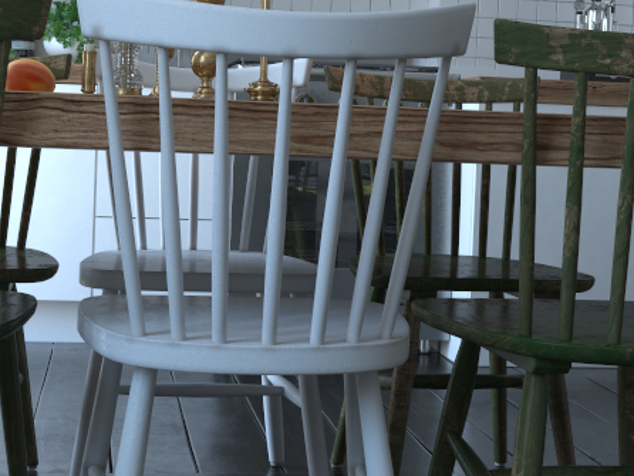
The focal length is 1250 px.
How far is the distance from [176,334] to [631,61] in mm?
609

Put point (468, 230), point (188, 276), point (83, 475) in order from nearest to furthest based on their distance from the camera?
point (83, 475) < point (188, 276) < point (468, 230)

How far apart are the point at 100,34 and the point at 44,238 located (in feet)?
8.44

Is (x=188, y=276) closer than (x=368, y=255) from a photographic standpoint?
No

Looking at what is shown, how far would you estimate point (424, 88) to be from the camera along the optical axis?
2630mm

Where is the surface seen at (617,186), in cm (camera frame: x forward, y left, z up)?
(381, -91, 16)

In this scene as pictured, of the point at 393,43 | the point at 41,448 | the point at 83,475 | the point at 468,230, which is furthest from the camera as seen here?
the point at 468,230

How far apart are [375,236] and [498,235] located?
7.78 feet

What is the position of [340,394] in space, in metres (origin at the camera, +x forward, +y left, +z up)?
(3.34, -0.06, -0.41)

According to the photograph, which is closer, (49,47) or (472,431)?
(472,431)

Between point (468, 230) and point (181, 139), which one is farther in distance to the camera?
point (468, 230)

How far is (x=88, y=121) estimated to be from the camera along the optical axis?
4.67ft

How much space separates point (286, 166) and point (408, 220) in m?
0.19

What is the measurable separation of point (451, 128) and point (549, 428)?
5.62 feet

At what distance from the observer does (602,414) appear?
3237mm

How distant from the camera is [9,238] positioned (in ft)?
12.6

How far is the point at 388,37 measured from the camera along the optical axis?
136 cm

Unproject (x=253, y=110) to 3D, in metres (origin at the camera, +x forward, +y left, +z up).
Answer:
(1.45, 0.07, 0.15)

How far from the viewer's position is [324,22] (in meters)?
1.33

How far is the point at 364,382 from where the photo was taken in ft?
5.03

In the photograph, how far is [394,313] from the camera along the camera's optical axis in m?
1.49

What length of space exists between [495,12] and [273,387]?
2.42 m

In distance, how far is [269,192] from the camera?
381cm
